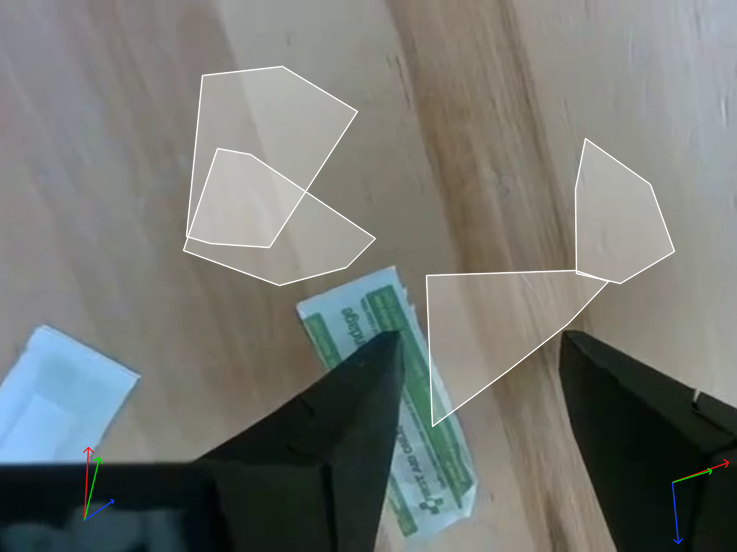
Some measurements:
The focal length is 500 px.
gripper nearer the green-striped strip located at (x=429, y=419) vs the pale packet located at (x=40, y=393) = the green-striped strip
